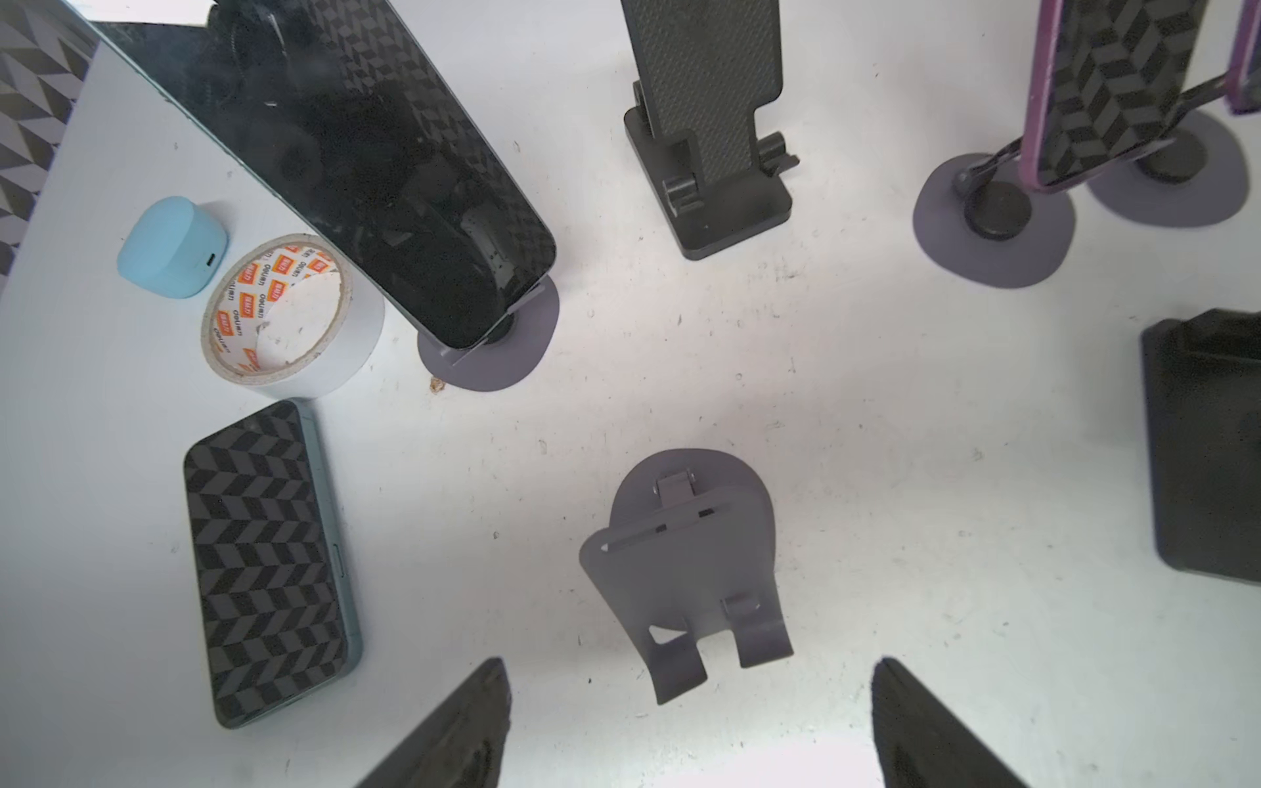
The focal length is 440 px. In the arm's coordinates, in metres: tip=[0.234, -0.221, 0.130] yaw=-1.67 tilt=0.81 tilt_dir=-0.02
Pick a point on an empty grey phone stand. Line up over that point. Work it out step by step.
Empty grey phone stand: pixel (682, 573)
Where the gripper would land: (691, 647)
Error right in the picture ≈ -0.001 m
Error up in the picture ≈ 0.023 m
Picture right, in the arm's axes = (cos(yaw), sin(yaw)) = (cos(-1.67), sin(-1.67)) = (-0.099, -0.995)
Picture up, in the arm's axes = (-sin(yaw), cos(yaw)) = (0.995, -0.099)
Move = error right * picture right + error up * picture up = -0.001 * (-0.099, -0.995) + 0.023 * (0.995, -0.099) = (0.023, -0.001) m
Goal = tip + move = (0.234, -0.221) + (0.023, -0.001) = (0.257, -0.222) m
Length of the move = sqrt(0.023^2 + (-0.001)^2) = 0.023 m
Already lined up (within 0.02 m)? 0.023 >= 0.02, so no
